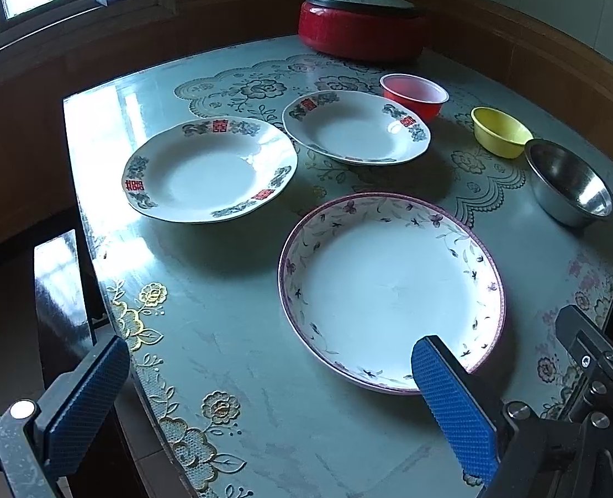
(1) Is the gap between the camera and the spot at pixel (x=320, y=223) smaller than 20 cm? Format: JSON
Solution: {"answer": false}
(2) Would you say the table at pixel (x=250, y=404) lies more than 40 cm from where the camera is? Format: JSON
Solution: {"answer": false}
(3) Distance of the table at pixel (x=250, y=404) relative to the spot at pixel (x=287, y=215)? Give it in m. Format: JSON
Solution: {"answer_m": 0.202}
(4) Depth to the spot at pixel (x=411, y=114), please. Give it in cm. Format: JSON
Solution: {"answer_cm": 46.0}
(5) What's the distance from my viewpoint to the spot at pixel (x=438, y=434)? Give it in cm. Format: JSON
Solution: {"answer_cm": 22.3}
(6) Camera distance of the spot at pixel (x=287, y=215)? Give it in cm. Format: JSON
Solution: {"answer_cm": 36.5}
